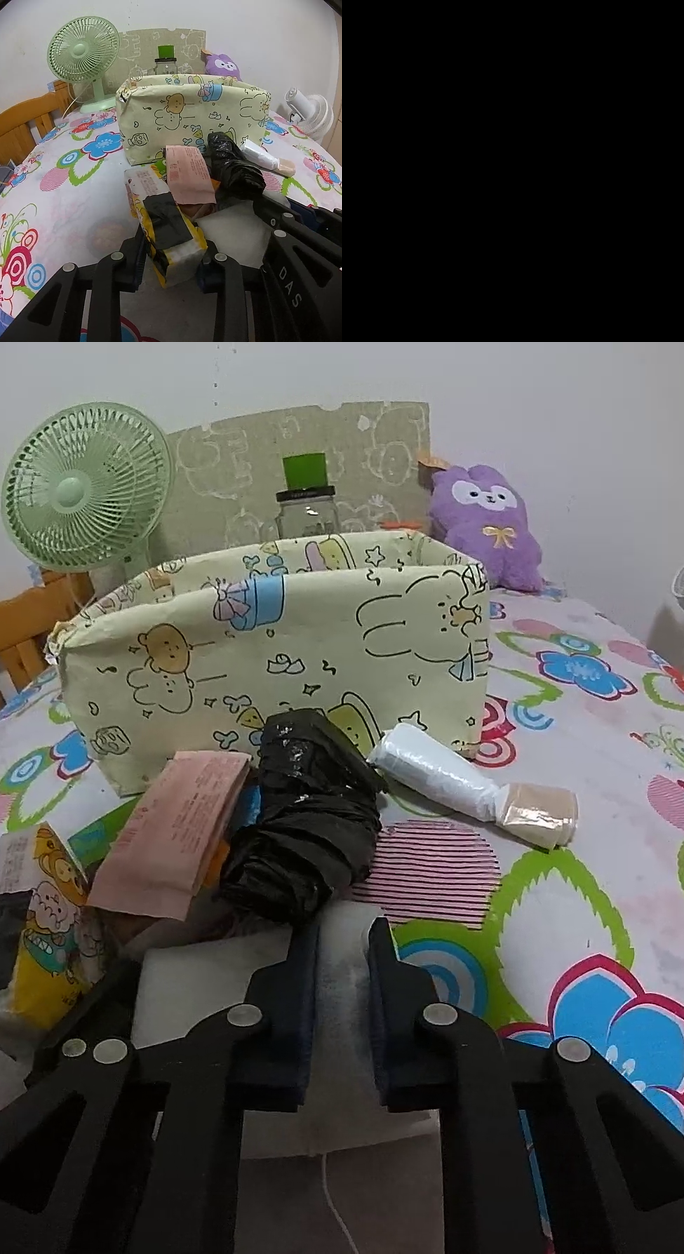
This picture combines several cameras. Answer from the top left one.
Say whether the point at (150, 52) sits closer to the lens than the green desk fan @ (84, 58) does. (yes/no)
no
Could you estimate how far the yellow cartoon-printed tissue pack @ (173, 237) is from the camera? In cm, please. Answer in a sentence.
From the lens, the yellow cartoon-printed tissue pack @ (173, 237) is about 7.3 cm away.
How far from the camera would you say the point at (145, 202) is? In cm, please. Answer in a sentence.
The range from the camera to the point at (145, 202) is 9.0 cm.
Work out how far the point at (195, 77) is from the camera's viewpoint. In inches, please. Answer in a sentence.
From the viewpoint of this photo, the point at (195, 77) is 10.8 in away.
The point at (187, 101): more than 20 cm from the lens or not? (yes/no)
no
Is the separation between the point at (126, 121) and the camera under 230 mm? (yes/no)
yes
